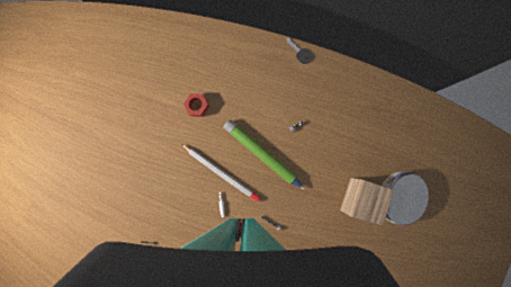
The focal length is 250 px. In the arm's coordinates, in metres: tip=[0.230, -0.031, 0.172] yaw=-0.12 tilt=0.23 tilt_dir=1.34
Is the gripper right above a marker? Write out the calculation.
Marker: at (262, 153)
Going straight down, the gripper lands at: (250, 188)
Error right in the picture ~ 0.018 m
Error up in the picture ~ 0.051 m
Picture right, in the arm's axes = (cos(yaw), sin(yaw)) = (cos(-0.12), sin(-0.12)) = (0.993, -0.120)
Picture up, in the arm's axes = (-sin(yaw), cos(yaw)) = (0.120, 0.993)
Move = error right * picture right + error up * picture up = 0.018 * (0.993, -0.120) + 0.051 * (0.120, 0.993) = (0.024, 0.048) m
Goal = tip + move = (0.230, -0.031) + (0.024, 0.048) = (0.254, 0.017) m
Length of the move = sqrt(0.024**2 + 0.048**2) = 0.054 m
Lined up (within 0.02 m)? 0.054 >= 0.02, so no
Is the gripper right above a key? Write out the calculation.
Key: at (301, 53)
Going straight down, the gripper lands at: (250, 188)
Error right in the picture ~ 0.084 m
Error up in the picture ~ 0.208 m
Picture right, in the arm's axes = (cos(yaw), sin(yaw)) = (cos(-0.12), sin(-0.12)) = (0.993, -0.120)
Picture up, in the arm's axes = (-sin(yaw), cos(yaw)) = (0.120, 0.993)
Move = error right * picture right + error up * picture up = 0.084 * (0.993, -0.120) + 0.208 * (0.120, 0.993) = (0.108, 0.196) m
Goal = tip + move = (0.230, -0.031) + (0.108, 0.196) = (0.338, 0.165) m
Length of the move = sqrt(0.108**2 + 0.196**2) = 0.224 m
Lined up (within 0.02 m)? 0.224 >= 0.02, so no
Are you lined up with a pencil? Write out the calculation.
Pencil: at (222, 173)
Going straight down, the gripper lands at: (250, 188)
Error right in the picture ~ -0.041 m
Error up in the picture ~ 0.022 m
Picture right, in the arm's axes = (cos(yaw), sin(yaw)) = (cos(-0.12), sin(-0.12)) = (0.993, -0.120)
Picture up, in the arm's axes = (-sin(yaw), cos(yaw)) = (0.120, 0.993)
Move = error right * picture right + error up * picture up = -0.041 * (0.993, -0.120) + 0.022 * (0.120, 0.993) = (-0.038, 0.027) m
Goal = tip + move = (0.230, -0.031) + (-0.038, 0.027) = (0.192, -0.004) m
Length of the move = sqrt((-0.038)**2 + 0.027**2) = 0.047 m
Lined up (within 0.02 m)? 0.047 >= 0.02, so no
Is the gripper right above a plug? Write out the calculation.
Plug: at (222, 206)
Going straight down, the gripper lands at: (250, 188)
Error right in the picture ~ -0.042 m
Error up in the picture ~ -0.026 m
Picture right, in the arm's axes = (cos(yaw), sin(yaw)) = (cos(-0.12), sin(-0.12)) = (0.993, -0.120)
Picture up, in the arm's axes = (-sin(yaw), cos(yaw)) = (0.120, 0.993)
Move = error right * picture right + error up * picture up = -0.042 * (0.993, -0.120) + (-0.026) * (0.120, 0.993) = (-0.045, -0.021) m
Goal = tip + move = (0.230, -0.031) + (-0.045, -0.021) = (0.185, -0.052) m
Length of the move = sqrt((-0.045)**2 + (-0.021)**2) = 0.050 m
Lined up (within 0.02 m)? 0.050 >= 0.02, so no
